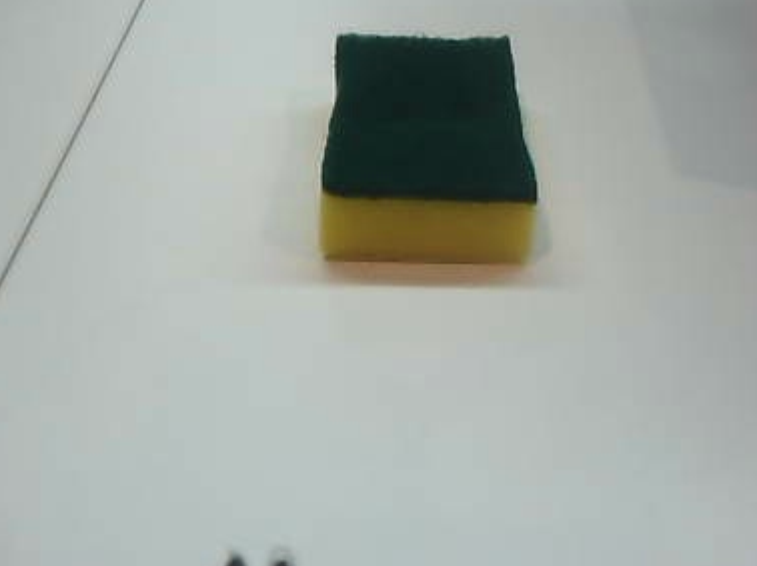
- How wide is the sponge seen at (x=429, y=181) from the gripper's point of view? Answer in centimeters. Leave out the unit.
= 6.7
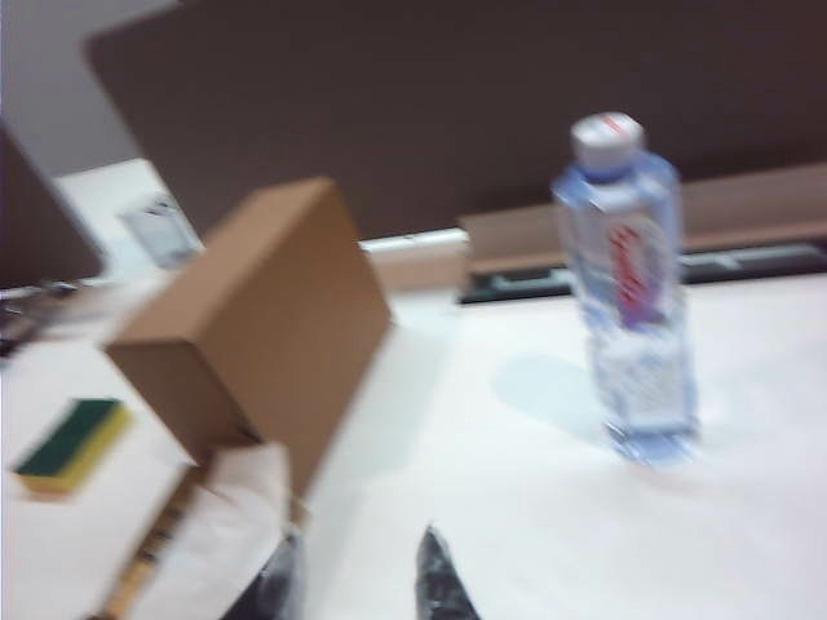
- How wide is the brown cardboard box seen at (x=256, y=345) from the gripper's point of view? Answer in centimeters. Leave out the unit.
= 23.8
